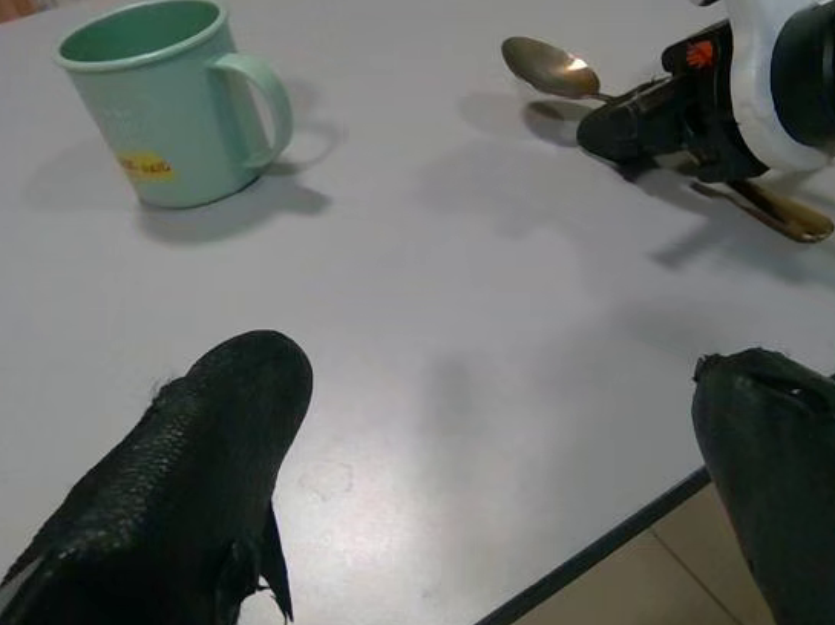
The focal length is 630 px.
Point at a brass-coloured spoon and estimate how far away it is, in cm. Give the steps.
Location: (553, 68)
Opposite edges: (501, 49), (600, 91)
Span in the image = sqrt((600 - 501)**2 + (91 - 49)**2) = 108 px
Actual span ~ 5.9 cm
Distance from the camera = focal length * actual span / span in the image = 630 * 5.9 / 108 = 34.4 cm
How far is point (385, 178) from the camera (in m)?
0.318
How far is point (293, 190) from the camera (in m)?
0.320
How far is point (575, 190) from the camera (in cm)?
29.3
